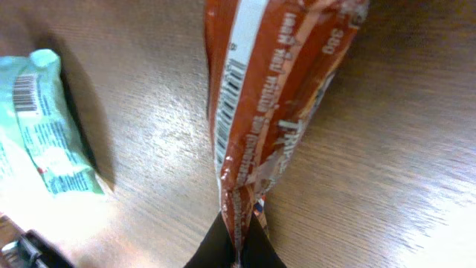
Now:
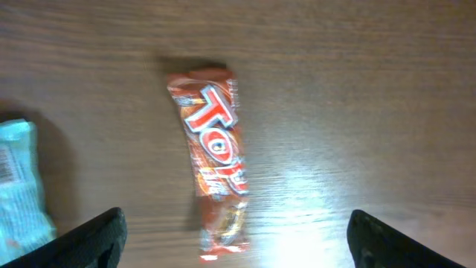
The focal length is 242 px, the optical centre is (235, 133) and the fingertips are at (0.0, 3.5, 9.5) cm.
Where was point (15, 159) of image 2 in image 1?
[38, 89]
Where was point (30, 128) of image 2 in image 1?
[55, 59]
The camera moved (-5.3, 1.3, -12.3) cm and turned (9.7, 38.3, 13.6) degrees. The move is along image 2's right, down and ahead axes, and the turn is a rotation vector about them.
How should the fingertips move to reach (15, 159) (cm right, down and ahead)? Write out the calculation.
Same point in image 1: (38, 89)
Lens distortion: small
With the camera's turn undone = (38, 89) rotated by (-9.7, -38.3, -13.6) degrees = (-877, 300)
Parallax in x = -877 − 15 = -892 px
Pixels from centre = -877 − 235 = -1112 px
Depth = (focal length × move right − pixels from centre × move ahead) / parallax = (242 × (-5.3) − (-1112) × (-12.3)) / (-892) = (-1282.6 − 13677.6) / (-892) = -14960.2 / (-892) = 16.8 cm
Right of the camera ≈ -15.5 cm
Down from the camera ≈ 1.9 cm
Offset = (right, down, depth) − fingertips = (-15.5, 1.9, 16.8) − (0.0, 3.5, 9.5) = (-15.5, -1.6, 7.3) cm
Would closing now pinch that exact spot? no
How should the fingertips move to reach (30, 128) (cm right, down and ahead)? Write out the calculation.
Same point in image 1: (55, 59)
Lens distortion: small
With the camera's turn undone = (55, 59) rotated by (-9.7, -38.3, -13.6) degrees = (-679, 176)
Parallax in x = -679 − 30 = -709 px
Pixels from centre = -679 − 235 = -914 px
Depth = (focal length × move right − pixels from centre × move ahead) / parallax = (242 × (-5.3) − (-914) × (-12.3)) / (-709) = (-1282.6 − 11242.2) / (-709) = -12524.8 / (-709) = 17.7 cm
Right of the camera ≈ -15.2 cm
Down from the camera ≈ -0.3 cm
Offset = (right, down, depth) − fingertips = (-15.2, -0.3, 17.7) − (0.0, 3.5, 9.5) = (-15.2, -3.8, 8.2) cm
Would closing now pinch that exact spot? no
